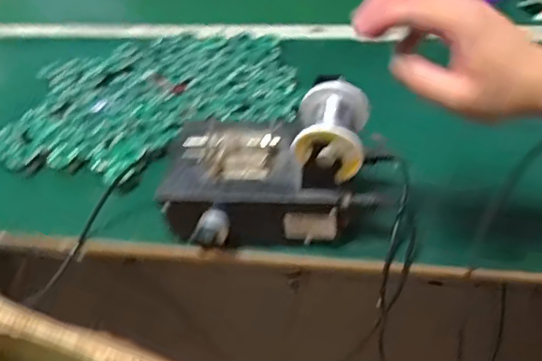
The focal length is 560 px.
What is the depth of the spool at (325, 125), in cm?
52.0
